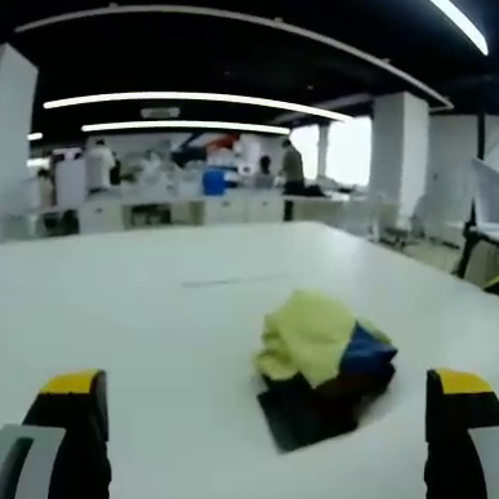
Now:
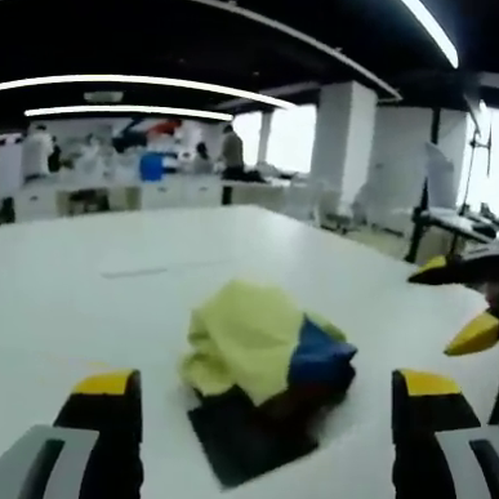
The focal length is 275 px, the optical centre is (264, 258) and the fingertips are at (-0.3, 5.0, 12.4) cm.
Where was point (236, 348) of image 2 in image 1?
[300, 344]
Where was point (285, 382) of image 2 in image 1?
[337, 370]
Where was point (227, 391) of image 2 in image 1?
[292, 377]
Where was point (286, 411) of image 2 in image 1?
[336, 393]
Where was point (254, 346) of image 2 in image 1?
[314, 342]
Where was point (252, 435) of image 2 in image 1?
[307, 414]
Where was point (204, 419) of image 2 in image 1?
[270, 401]
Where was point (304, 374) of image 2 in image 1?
[352, 366]
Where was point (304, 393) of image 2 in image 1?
[351, 381]
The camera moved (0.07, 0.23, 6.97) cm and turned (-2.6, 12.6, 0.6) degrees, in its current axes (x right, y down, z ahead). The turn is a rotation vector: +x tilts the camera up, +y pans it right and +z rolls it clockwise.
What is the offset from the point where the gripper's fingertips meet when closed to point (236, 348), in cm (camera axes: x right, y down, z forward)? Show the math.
Same point in image 1: (300, 344)
Lens distortion: small
Without the rotation = (300, 344) rotated by (2.6, -12.6, -0.6) degrees = (240, 330)
Parallax in y = 330 - 348 = -18 px
Pixels from centre = 330 - 258 = 72 px
Depth = (focal length × move down - pixels from centre × move ahead) / parallax = (275 × 0.23 - 72 × 6.97) / (-18) = (63.25 - 501.84) / (-18) = -438.59 / (-18) = 24.4 cm
Right of the camera ≈ -2.5 cm
Down from the camera ≈ 8.4 cm
Offset = (right, down, depth) - fingertips = (-2.5, 8.4, 24.4) - (-0.3, 5.0, 12.4) = (-2.2, 3.4, 12.0) cm
Is that point where the fingertips would close? no
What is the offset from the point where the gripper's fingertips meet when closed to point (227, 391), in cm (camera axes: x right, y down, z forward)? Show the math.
Same point in image 1: (292, 377)
Lens distortion: too large to triangulate
Depth ≈ 23.1 cm
Right of the camera ≈ -3.4 cm
Down from the camera ≈ 12.3 cm
Offset = (right, down, depth) - fingertips = (-3.4, 12.3, 23.1) - (-0.3, 5.0, 12.4) = (-3.1, 7.3, 10.7) cm
Is that point where the fingertips would close? no
